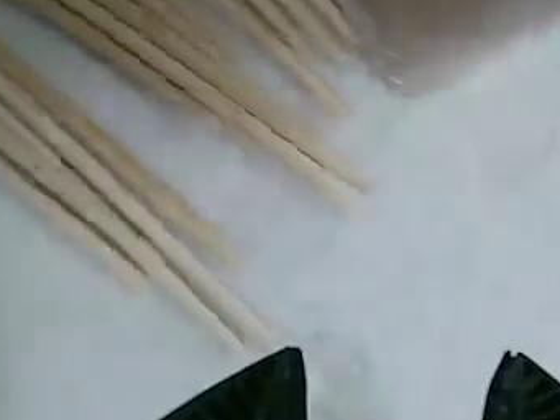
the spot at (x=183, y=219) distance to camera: 22 cm.
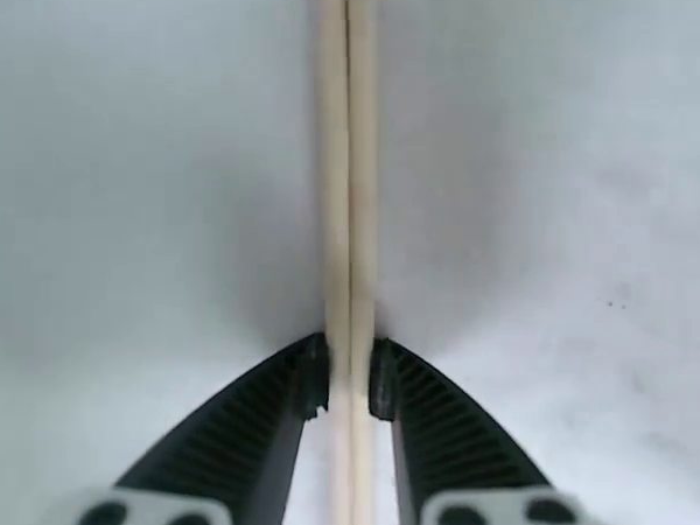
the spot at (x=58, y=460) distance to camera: 14 cm.
